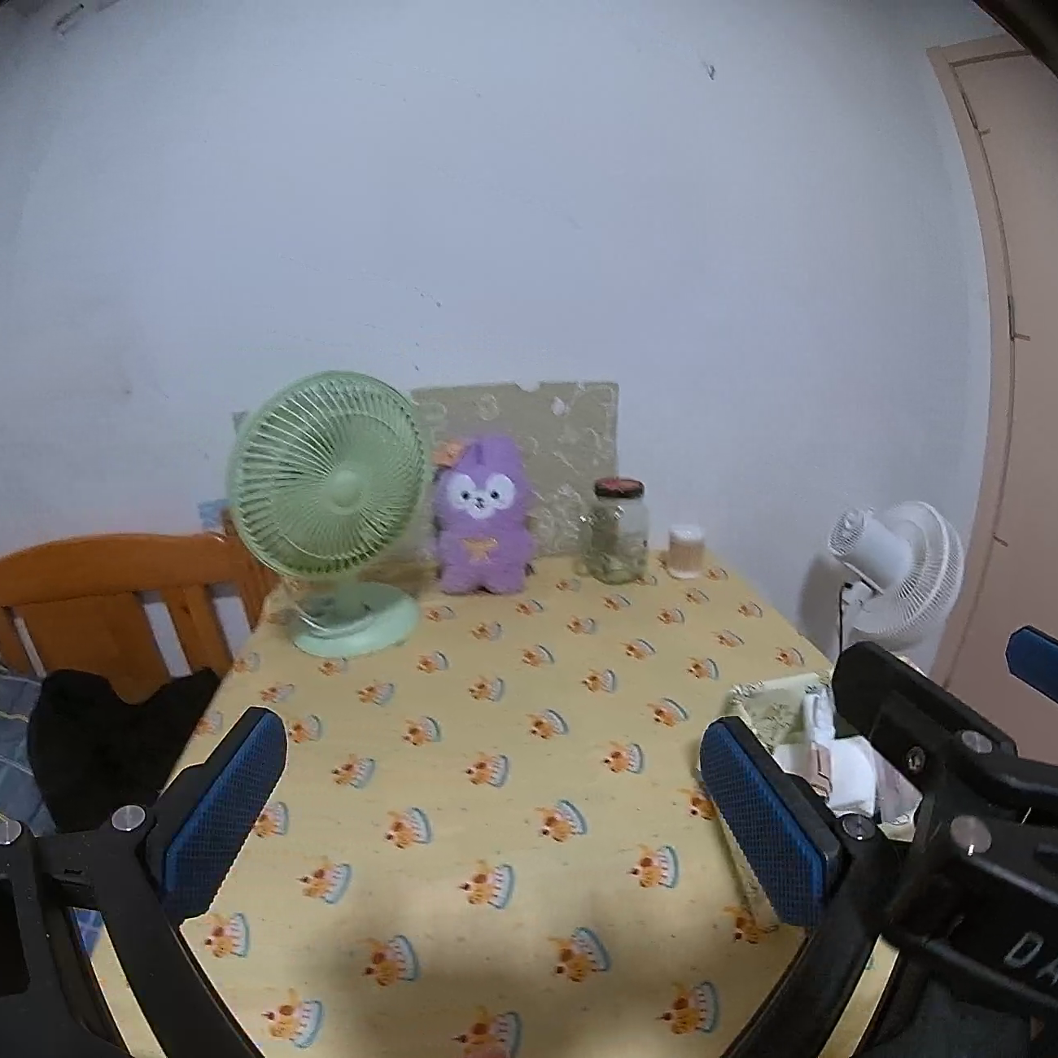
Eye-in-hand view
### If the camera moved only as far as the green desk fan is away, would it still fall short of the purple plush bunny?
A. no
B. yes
B. yes

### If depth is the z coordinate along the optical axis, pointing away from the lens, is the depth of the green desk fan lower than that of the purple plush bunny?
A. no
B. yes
B. yes

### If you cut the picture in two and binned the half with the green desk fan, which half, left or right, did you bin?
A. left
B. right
A. left

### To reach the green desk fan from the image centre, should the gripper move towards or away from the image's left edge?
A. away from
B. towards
B. towards

